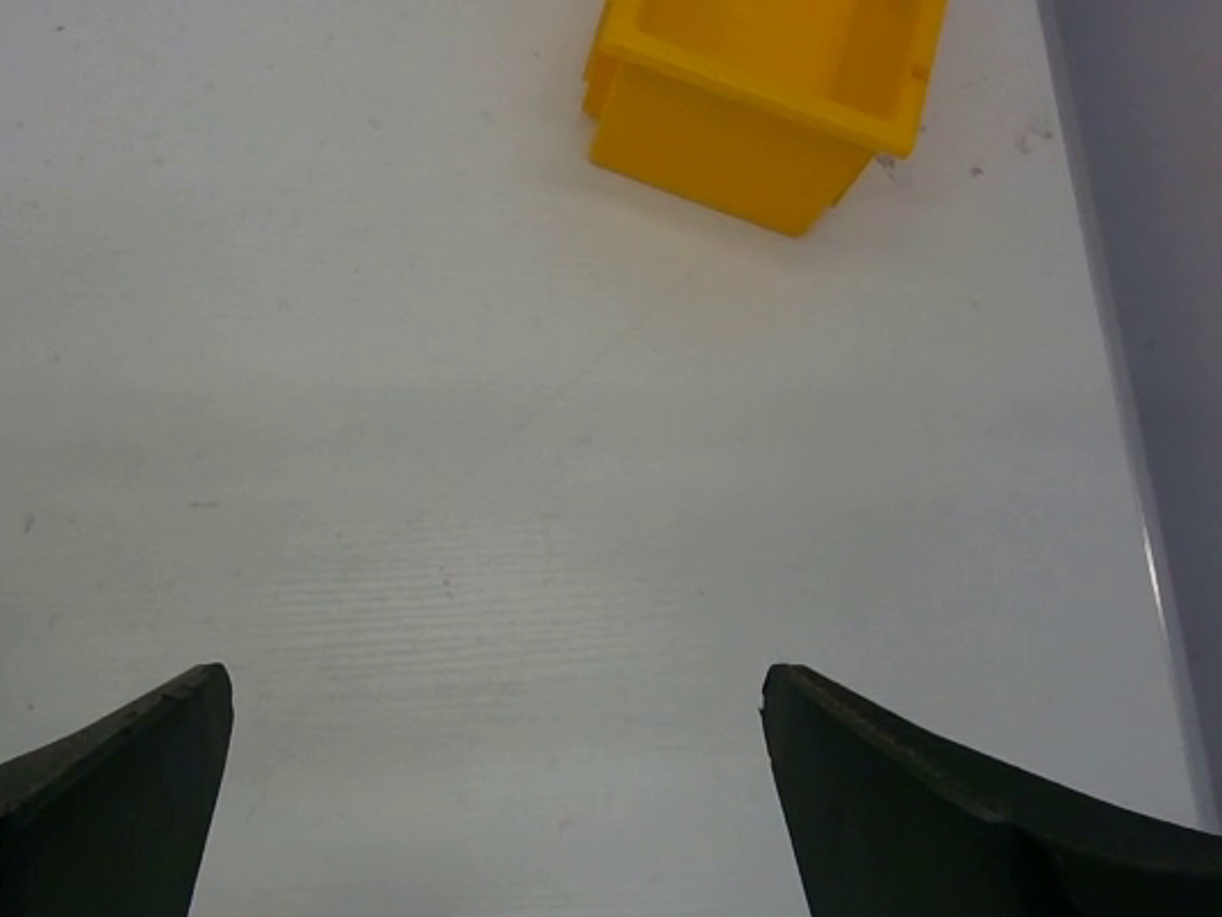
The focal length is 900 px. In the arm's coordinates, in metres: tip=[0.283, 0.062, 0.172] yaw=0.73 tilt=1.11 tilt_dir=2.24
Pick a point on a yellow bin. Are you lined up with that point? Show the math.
Yellow bin: at (749, 108)
Spot straight below the gripper: (451, 722)
Offset right in the image: about 0.105 m
Offset up in the image: about 0.221 m
Image right, in the arm's axes = (cos(yaw), sin(yaw)) = (cos(0.73), sin(0.73)) = (0.745, 0.667)
Image up, in the arm's axes = (-sin(yaw), cos(yaw)) = (-0.667, 0.745)
Move = offset right * image right + offset up * image up = 0.105 * (0.745, 0.667) + 0.221 * (-0.667, 0.745) = (-0.069, 0.235) m
Target = tip + move = (0.283, 0.062) + (-0.069, 0.235) = (0.214, 0.297) m
Length of the move = sqrt((-0.069)^2 + 0.235^2) = 0.245 m
Lined up (within 0.02 m)? 0.245 >= 0.02, so no
